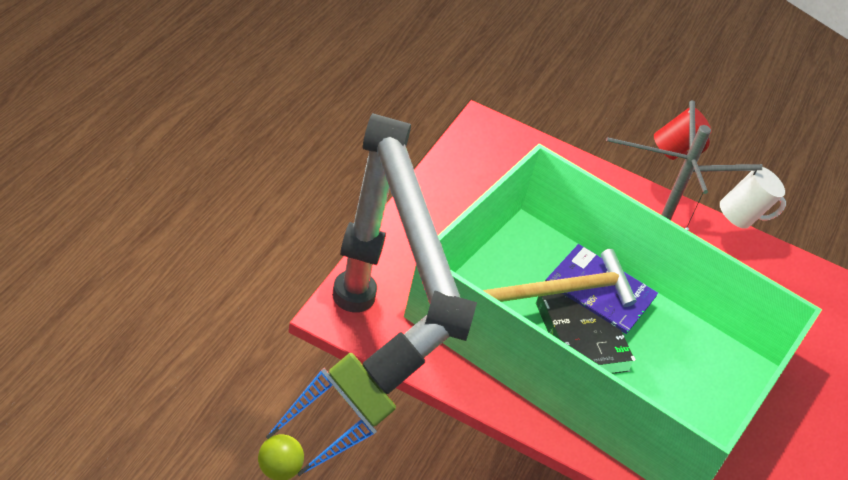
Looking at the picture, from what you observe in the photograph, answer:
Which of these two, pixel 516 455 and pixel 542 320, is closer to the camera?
pixel 542 320

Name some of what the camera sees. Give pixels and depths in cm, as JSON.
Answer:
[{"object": "mug", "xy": [753, 199], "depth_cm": 220.6}]

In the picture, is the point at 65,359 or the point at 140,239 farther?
the point at 140,239

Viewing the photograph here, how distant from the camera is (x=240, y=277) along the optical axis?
9.749 ft

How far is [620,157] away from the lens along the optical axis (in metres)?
3.546

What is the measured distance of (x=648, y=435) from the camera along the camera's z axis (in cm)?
188.2

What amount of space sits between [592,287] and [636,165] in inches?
58.32

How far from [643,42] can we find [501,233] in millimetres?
1924

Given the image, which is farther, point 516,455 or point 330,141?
point 330,141

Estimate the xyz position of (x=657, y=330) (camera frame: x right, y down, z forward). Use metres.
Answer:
(0.437, 0.170, 2.176)

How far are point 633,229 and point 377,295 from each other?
50.1 centimetres

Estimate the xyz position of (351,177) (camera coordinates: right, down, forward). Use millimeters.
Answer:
(-205, -177, 3293)

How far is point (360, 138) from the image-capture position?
3413 millimetres

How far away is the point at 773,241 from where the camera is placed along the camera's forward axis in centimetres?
240.5

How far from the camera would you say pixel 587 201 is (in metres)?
2.227

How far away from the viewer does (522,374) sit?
1.989 m

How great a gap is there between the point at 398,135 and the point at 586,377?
0.499 meters

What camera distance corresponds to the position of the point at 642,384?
2.081 meters
